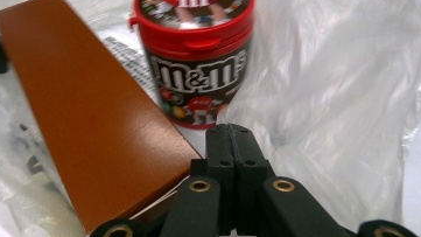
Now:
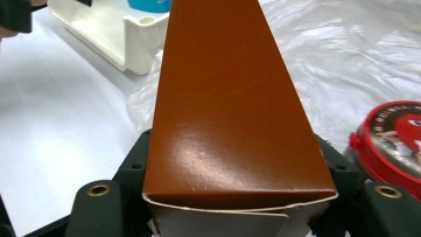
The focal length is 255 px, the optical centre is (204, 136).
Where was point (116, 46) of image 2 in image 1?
out of view
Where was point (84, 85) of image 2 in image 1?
out of view
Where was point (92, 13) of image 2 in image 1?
out of view
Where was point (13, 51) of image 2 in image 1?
out of view
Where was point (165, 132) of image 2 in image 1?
moved
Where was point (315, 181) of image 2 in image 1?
on the gripper
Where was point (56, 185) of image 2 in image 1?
out of view
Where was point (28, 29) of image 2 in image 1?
out of view
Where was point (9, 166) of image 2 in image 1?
out of view
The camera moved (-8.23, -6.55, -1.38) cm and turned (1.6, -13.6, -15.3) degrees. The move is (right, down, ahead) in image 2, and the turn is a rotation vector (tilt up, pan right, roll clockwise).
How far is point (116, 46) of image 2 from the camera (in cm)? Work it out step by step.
Match in image 1: out of view, so can't triangulate
Estimated depth ≈ 36.2 cm
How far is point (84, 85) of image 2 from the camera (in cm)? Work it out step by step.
Match in image 1: out of view, so can't triangulate
Estimated depth ≈ 31.4 cm
